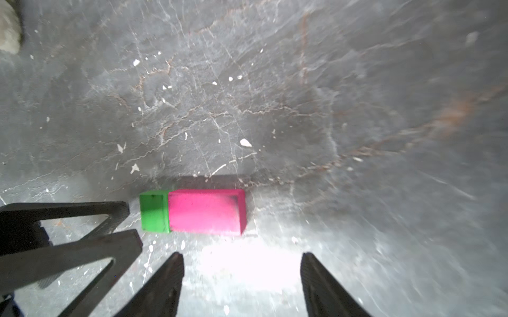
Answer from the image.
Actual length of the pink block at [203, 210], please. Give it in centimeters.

6.1 cm

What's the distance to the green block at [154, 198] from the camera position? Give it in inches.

5.7 in

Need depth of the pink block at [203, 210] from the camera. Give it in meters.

0.131 m

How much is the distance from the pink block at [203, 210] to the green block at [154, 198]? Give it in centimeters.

4.5 cm

